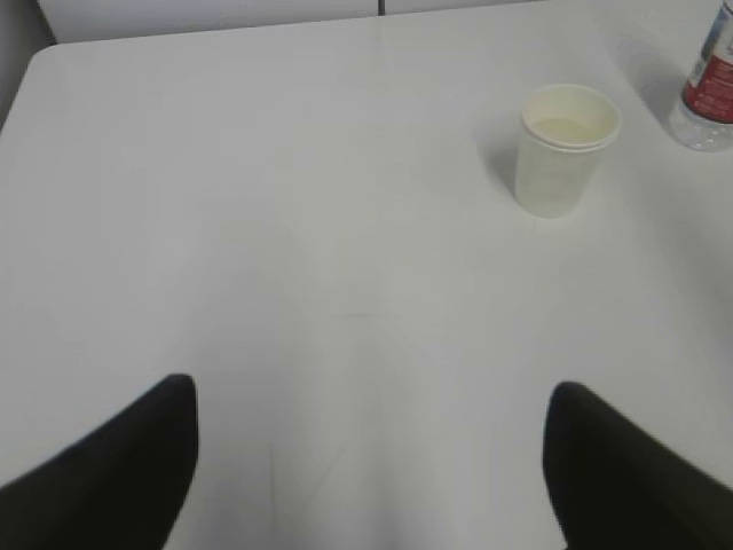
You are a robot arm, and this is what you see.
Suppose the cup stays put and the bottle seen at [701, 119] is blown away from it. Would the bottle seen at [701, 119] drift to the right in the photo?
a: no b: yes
b

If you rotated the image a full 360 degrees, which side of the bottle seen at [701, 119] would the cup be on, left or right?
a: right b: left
b

